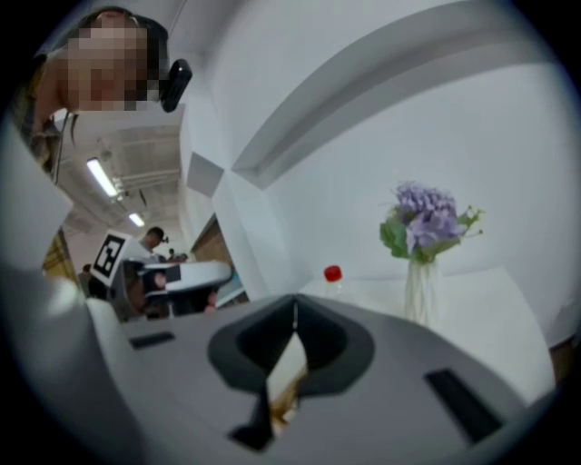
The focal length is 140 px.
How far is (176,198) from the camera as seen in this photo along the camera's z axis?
3599 mm

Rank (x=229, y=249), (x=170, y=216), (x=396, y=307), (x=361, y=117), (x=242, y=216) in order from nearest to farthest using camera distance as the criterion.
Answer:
(x=396, y=307), (x=361, y=117), (x=242, y=216), (x=229, y=249), (x=170, y=216)

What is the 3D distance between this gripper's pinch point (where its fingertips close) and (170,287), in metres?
0.13

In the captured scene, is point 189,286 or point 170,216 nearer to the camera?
point 189,286

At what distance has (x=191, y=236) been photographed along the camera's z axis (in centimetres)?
291.9

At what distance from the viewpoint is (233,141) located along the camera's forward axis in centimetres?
61.6

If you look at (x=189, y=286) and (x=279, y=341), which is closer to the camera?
(x=279, y=341)

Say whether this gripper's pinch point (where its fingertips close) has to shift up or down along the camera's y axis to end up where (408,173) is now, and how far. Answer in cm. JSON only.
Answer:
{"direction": "up", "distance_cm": 22.2}

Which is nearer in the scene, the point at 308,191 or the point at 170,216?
the point at 308,191

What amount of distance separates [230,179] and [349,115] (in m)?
0.65

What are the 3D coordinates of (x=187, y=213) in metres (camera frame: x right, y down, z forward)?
(-2.276, -0.314, 2.530)

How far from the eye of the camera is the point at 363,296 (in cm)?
42.2

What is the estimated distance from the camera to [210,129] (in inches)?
26.06

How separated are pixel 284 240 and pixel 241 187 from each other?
39.5 centimetres

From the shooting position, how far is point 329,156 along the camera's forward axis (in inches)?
19.55

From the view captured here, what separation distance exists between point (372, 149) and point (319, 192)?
0.27 m

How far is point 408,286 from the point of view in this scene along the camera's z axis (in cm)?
18.1

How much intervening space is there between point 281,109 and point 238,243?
0.73m

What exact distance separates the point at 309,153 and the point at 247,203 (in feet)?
1.38

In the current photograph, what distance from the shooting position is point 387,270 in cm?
44.3

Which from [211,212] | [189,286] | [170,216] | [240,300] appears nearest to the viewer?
[189,286]

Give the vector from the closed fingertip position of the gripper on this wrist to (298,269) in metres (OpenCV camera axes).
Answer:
(0.042, 0.190, 0.682)

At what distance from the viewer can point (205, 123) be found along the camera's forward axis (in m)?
0.65

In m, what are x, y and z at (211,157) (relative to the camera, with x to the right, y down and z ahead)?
(-0.450, -0.397, 0.650)

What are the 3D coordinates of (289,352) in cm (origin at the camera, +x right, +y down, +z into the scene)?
(-0.9, 34.1, 29.7)

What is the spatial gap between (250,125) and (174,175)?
3.08 metres

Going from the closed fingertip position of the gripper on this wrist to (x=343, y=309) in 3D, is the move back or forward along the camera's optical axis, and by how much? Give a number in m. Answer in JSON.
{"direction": "back", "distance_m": 0.030}
